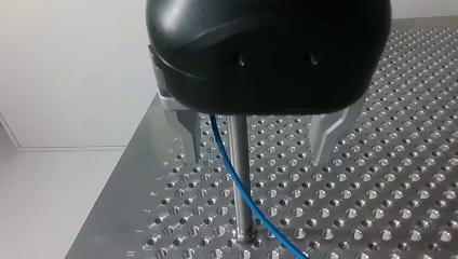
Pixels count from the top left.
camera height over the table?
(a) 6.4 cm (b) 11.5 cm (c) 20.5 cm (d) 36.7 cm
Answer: c
